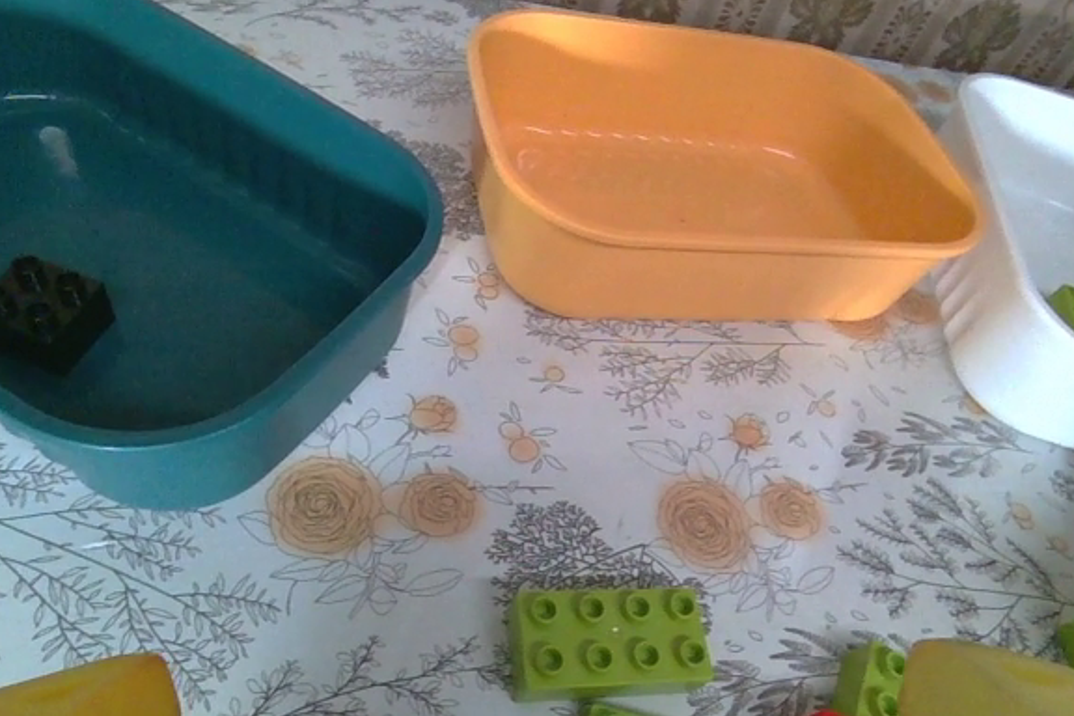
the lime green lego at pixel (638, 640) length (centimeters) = 6
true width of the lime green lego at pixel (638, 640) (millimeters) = 32
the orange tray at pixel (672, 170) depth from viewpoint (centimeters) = 41
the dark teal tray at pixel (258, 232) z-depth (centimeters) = 32
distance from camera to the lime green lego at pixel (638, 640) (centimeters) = 24
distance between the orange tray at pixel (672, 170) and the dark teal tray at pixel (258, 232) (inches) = 9
